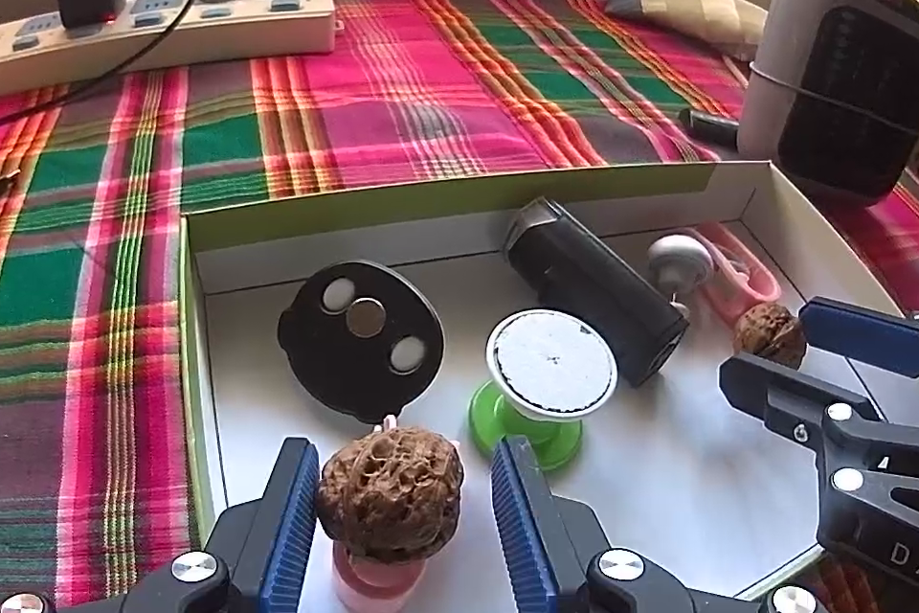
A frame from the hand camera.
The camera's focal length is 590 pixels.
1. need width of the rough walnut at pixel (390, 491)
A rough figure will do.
3 cm
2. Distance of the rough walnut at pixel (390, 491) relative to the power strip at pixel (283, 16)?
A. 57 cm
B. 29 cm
B
